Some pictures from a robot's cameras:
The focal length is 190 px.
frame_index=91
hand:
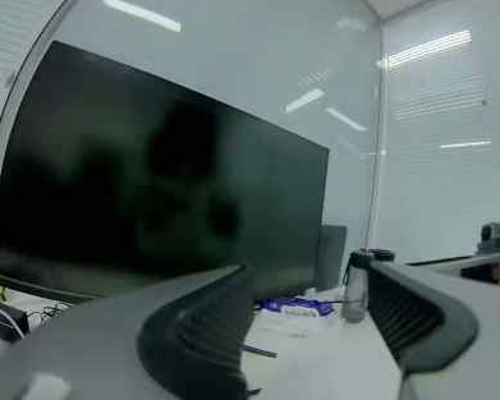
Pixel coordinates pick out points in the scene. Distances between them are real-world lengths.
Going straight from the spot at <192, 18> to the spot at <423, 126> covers 94.0cm.
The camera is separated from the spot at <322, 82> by 58.6cm.
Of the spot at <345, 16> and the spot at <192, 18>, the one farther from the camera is the spot at <345, 16>.
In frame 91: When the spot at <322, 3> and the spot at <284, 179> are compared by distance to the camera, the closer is the spot at <284, 179>.
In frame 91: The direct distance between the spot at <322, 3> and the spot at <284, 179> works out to 85.4cm.
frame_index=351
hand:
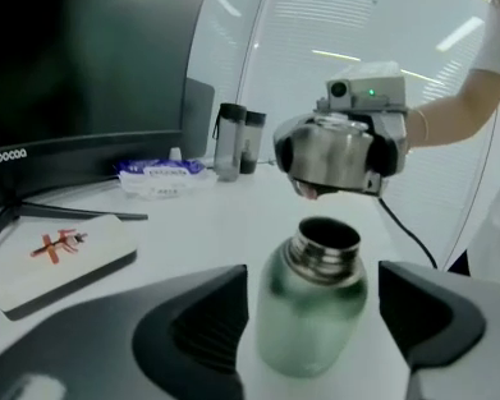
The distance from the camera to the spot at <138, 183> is 34.9cm.
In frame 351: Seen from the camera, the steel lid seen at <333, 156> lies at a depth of 8.2cm.
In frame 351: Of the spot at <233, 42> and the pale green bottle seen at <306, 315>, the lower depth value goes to the pale green bottle seen at <306, 315>.
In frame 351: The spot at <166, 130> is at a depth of 37.0cm.
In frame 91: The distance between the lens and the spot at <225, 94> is 46.4cm.
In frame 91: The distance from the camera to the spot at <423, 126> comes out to 55.6cm.
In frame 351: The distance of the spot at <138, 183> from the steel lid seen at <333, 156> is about 36.0cm.
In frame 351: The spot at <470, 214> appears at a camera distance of 48.3cm.
